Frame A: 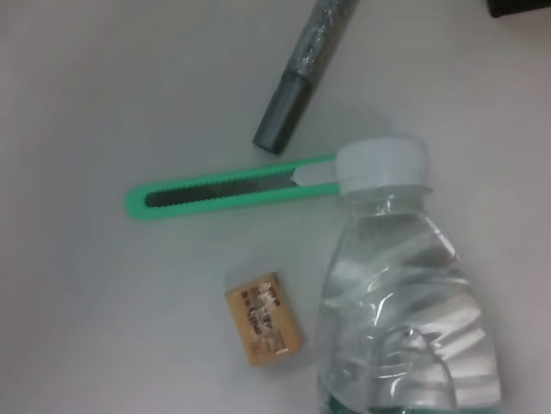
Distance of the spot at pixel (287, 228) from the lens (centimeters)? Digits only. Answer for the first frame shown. 21.9
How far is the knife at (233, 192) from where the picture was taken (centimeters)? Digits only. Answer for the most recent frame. 22.1
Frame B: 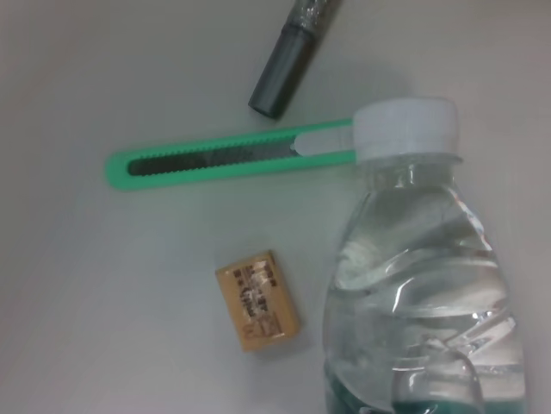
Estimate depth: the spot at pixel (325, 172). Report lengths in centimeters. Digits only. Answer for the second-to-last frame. 21.5
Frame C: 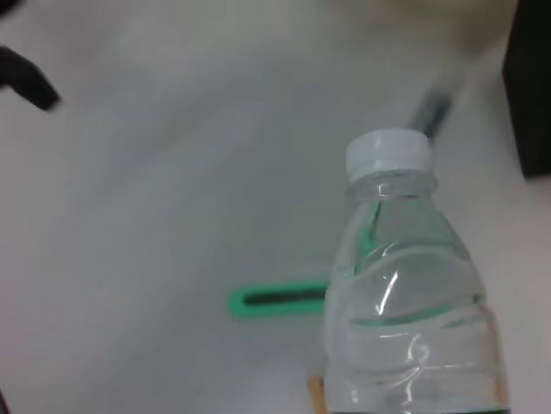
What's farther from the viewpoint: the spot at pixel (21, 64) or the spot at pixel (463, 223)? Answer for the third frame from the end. spot at pixel (21, 64)
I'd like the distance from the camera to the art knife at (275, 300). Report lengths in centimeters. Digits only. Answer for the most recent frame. 29.4
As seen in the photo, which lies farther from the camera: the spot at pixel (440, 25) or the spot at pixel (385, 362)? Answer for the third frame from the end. spot at pixel (440, 25)
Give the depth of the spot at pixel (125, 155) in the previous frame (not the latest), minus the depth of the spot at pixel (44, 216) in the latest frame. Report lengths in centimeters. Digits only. -14.7
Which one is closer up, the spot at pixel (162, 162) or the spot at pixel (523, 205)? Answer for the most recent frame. spot at pixel (523, 205)
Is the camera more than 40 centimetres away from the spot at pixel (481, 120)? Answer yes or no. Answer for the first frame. No.
